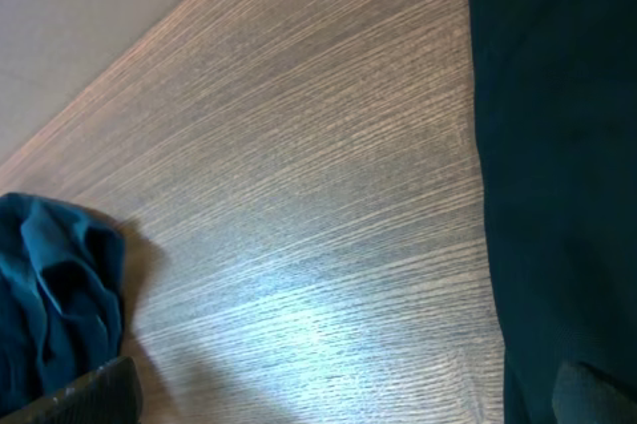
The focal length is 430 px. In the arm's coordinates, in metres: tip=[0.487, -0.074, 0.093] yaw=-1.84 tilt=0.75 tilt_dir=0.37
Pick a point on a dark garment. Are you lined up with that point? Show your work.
Dark garment: at (632, 75)
Spot straight below the gripper: (474, 335)
Offset right in the picture ≈ 0.065 m
Offset up in the picture ≈ 0.098 m
Picture right, in the arm's axes = (cos(yaw), sin(yaw)) = (cos(-1.84), sin(-1.84)) = (-0.266, -0.964)
Picture up, in the arm's axes = (-sin(yaw), cos(yaw)) = (0.964, -0.266)
Move = offset right × picture right + offset up × picture up = 0.065 × (-0.266, -0.964) + 0.098 × (0.964, -0.266) = (0.077, -0.089) m
New position = tip + move = (0.487, -0.074) + (0.077, -0.089) = (0.564, -0.163) m
Distance to move = √(0.077² + (-0.089)²) = 0.118 m
Lined up (within 0.02 m)? 0.118 ≥ 0.02, so no
